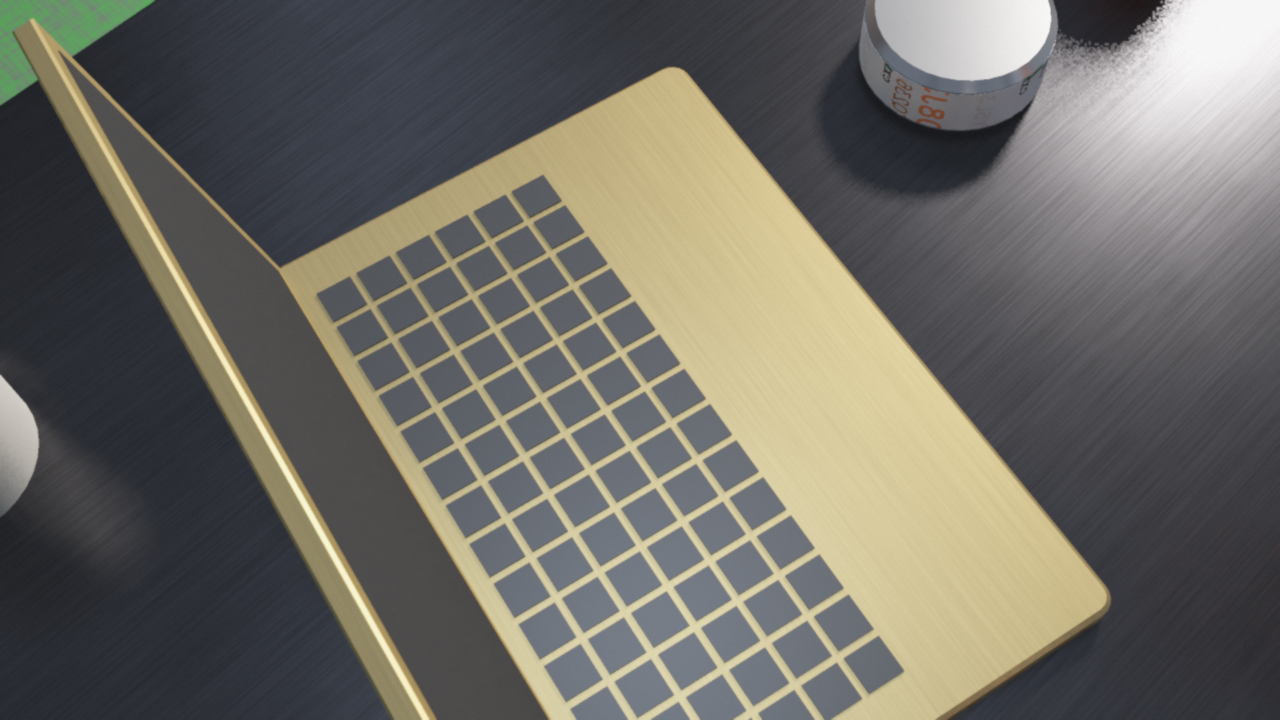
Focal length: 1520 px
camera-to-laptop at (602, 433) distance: 61 cm.
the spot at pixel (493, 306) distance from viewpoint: 64 cm.
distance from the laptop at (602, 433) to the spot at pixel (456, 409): 6 cm.
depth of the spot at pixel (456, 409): 61 cm.
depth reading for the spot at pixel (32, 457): 62 cm.
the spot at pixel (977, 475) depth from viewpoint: 59 cm.
